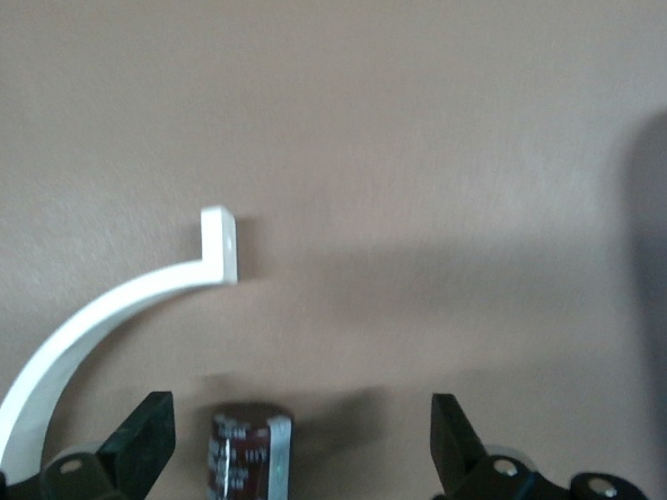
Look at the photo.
Q1. Work out how far the dark capacitor near x=249, y=463 is from point x=254, y=93. (Unit: m) A rough figure will do. Format: JSON
A1. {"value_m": 0.14}

Q2. Work out how far point x=590, y=252 is from point x=431, y=239. (Unit: m) A rough figure will do. Format: JSON
A2. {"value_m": 0.07}

Q3. Work out how far point x=222, y=43 is from point x=635, y=155. (Unit: m) A rough figure will do. Format: JSON
A3. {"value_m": 0.18}

